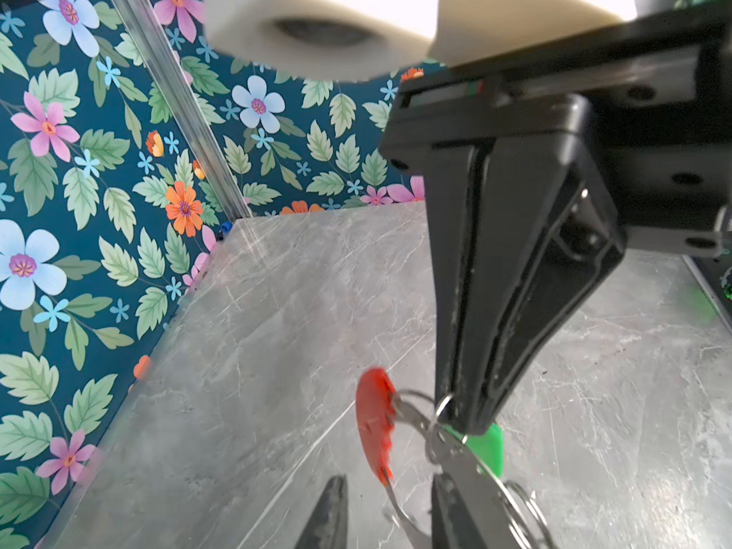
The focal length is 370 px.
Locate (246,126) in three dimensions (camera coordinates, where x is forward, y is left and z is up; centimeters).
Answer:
(68.0, 20.6, 24.3)

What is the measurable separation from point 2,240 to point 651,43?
1.806 feet

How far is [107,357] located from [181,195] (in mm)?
270

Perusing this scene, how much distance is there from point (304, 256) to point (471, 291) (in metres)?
0.553

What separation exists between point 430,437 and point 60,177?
1.810 feet

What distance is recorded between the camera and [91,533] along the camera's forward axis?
1.304 feet

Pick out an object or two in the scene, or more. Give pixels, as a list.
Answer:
- key (488, 448)

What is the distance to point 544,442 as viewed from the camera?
1.139 feet

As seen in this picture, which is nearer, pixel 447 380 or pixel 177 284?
pixel 447 380

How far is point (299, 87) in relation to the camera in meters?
0.626

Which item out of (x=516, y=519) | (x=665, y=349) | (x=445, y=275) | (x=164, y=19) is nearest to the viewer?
(x=516, y=519)

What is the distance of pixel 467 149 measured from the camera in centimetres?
9.6

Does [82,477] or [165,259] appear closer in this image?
[82,477]

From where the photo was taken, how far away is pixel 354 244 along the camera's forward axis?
62.5cm

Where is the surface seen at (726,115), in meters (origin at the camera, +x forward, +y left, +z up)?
(0.070, -0.073, 0.030)

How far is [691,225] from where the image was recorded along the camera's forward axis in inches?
3.71

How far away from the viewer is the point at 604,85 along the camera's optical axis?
0.243 feet

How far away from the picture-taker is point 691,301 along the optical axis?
1.349ft
